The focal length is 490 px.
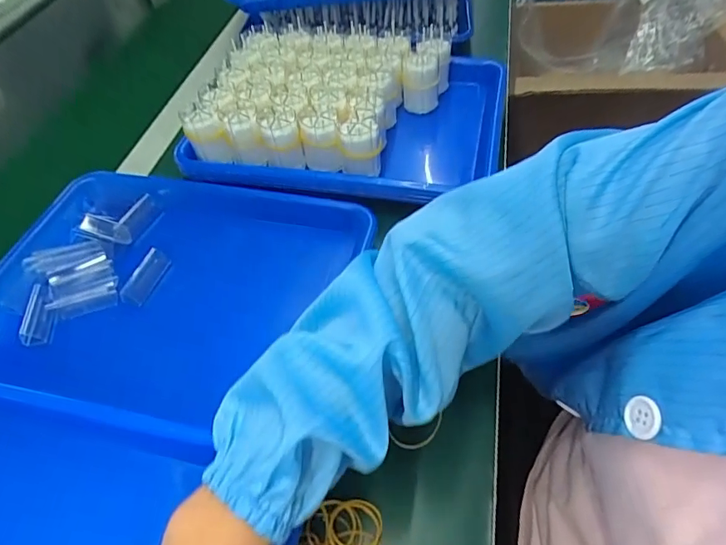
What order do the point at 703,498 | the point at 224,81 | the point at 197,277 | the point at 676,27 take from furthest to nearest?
the point at 676,27, the point at 224,81, the point at 197,277, the point at 703,498

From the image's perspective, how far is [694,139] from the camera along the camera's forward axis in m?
0.215

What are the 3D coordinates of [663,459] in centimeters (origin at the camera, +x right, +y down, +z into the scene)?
(14.3, 8.9, 23.3)

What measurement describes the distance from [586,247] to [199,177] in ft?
1.294

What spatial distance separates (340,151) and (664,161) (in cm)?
31.2

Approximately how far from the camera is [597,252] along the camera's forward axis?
0.238 m

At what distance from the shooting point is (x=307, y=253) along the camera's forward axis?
0.482 m

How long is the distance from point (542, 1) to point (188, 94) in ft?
3.517

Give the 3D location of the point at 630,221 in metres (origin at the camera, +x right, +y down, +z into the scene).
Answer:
(0.124, -0.024, 0.228)

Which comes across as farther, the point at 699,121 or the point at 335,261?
the point at 335,261

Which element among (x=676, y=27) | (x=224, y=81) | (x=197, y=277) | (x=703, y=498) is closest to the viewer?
(x=703, y=498)

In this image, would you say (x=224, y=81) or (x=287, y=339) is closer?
(x=287, y=339)

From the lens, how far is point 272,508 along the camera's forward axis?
237mm

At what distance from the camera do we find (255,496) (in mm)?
237

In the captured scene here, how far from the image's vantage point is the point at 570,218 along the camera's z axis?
0.794 ft

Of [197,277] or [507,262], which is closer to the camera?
[507,262]

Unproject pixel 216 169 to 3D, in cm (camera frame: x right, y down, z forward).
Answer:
(-14.9, -10.4, 50.0)

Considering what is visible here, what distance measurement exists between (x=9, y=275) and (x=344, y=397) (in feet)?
1.192

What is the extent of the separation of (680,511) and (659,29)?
1174 millimetres

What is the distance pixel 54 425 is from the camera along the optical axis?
0.362m

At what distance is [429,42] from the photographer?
1.815ft

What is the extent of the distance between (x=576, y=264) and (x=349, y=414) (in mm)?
138

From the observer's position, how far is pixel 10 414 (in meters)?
0.365
